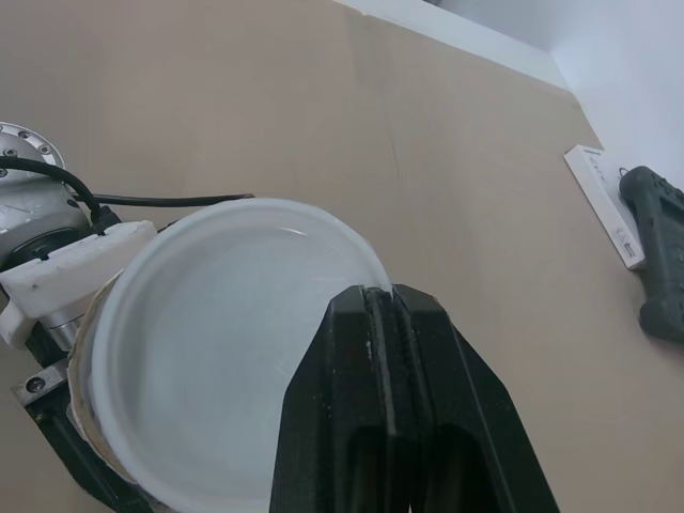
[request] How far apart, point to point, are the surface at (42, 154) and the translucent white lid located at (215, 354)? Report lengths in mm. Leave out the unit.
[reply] 172
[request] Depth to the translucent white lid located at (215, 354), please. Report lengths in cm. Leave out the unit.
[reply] 10
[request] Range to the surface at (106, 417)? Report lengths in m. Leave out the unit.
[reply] 0.08
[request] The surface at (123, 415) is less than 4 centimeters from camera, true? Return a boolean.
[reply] False
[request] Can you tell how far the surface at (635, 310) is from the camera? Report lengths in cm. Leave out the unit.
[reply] 45
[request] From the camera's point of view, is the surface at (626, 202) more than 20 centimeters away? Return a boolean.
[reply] True
